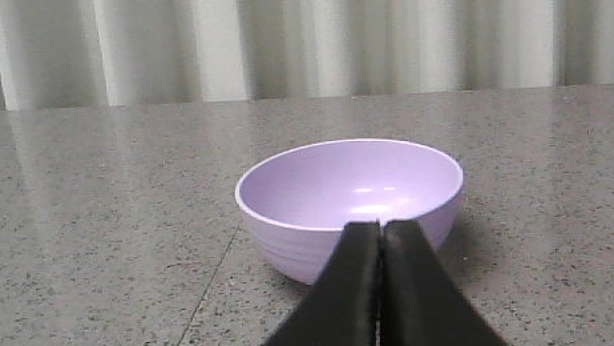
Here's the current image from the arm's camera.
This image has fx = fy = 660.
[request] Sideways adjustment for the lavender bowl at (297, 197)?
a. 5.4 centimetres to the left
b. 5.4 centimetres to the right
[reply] a
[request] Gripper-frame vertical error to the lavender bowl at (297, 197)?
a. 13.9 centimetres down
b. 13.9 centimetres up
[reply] a
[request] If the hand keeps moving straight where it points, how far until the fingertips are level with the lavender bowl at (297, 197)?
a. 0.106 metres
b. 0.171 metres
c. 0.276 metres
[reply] c
